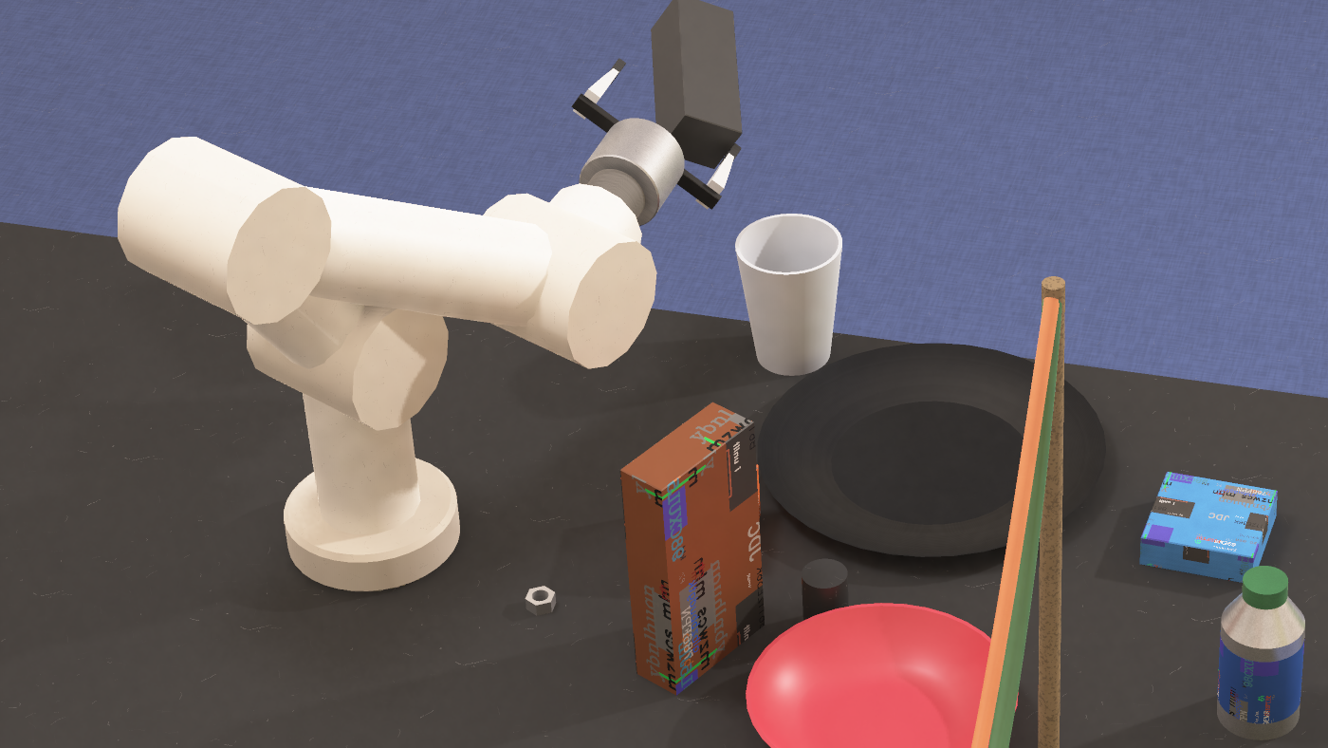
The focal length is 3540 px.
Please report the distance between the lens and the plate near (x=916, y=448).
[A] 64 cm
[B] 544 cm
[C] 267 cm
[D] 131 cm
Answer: C
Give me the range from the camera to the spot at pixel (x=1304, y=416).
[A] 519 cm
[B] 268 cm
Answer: B
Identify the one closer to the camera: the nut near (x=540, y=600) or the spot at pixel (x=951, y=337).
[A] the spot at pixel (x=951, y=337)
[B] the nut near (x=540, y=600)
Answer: B
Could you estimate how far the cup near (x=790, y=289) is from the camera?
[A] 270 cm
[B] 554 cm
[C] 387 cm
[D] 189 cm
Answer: A
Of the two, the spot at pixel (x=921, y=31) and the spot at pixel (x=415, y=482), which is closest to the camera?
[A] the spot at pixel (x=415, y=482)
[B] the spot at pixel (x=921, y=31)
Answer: A
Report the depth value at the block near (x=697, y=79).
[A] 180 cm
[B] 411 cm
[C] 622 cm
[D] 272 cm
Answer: D
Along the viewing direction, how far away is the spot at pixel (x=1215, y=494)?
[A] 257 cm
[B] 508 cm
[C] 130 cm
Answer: A
